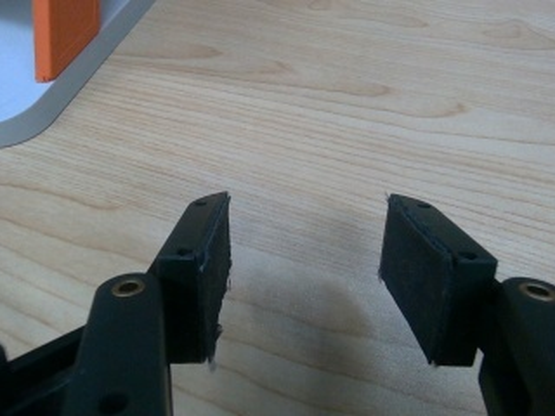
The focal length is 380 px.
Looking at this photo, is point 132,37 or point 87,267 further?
point 132,37

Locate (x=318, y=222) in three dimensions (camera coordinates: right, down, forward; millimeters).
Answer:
(15, 5, 136)

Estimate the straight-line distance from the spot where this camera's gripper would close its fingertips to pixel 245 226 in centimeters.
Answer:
2.8

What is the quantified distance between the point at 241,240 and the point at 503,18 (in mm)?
192

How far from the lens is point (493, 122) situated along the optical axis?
16.5 cm

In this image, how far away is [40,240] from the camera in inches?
5.07

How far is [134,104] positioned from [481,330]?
15.3 centimetres

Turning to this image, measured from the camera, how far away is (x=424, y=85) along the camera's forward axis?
17.6 cm

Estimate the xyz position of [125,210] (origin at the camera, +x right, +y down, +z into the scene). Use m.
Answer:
(-0.055, 0.001, 0.136)

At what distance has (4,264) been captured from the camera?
4.86 inches

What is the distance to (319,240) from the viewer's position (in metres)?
0.133

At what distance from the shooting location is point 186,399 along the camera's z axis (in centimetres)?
10.5

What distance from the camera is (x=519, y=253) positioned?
13.2 cm

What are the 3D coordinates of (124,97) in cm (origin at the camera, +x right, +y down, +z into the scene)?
(-6.8, -4.9, 16.6)

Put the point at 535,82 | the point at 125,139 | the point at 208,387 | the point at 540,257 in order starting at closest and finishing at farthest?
the point at 208,387 → the point at 540,257 → the point at 125,139 → the point at 535,82

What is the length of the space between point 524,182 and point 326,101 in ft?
0.282

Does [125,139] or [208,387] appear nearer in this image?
[208,387]

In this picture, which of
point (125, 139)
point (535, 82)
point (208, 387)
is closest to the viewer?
point (208, 387)

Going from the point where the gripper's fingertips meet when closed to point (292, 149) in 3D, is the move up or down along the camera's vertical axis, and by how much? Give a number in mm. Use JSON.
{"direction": "up", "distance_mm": 30}

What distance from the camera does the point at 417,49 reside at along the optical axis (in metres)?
0.190

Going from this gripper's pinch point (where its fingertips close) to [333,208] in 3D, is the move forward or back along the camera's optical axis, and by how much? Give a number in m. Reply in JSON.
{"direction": "forward", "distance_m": 0.027}

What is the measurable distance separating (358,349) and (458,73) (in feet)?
0.463

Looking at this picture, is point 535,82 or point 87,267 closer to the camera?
point 87,267

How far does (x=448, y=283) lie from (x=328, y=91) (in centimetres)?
12.3

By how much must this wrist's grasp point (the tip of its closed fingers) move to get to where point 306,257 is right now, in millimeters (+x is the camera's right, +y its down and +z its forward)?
(3, 10, 16)

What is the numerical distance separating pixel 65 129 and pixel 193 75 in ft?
0.199

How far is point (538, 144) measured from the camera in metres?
0.159
